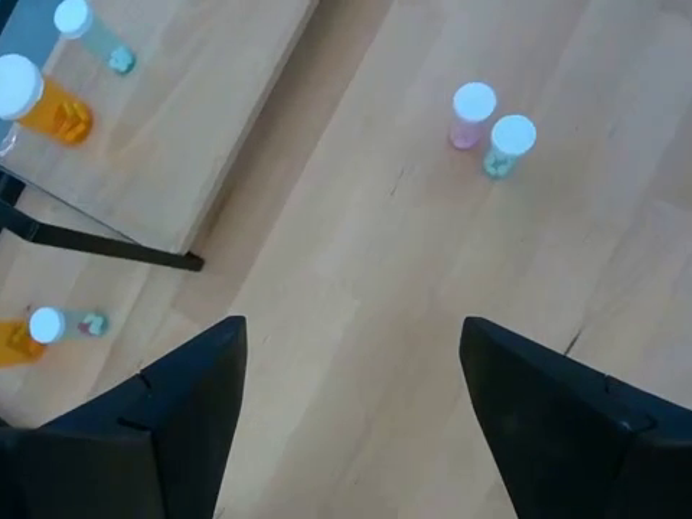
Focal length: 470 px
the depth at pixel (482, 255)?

Looks like 14.1 inches.

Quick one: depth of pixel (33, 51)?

Roughly 54.4 inches from the viewpoint.

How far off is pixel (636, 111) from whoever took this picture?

About 14.0 inches.

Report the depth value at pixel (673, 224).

Approximately 13.5 inches.

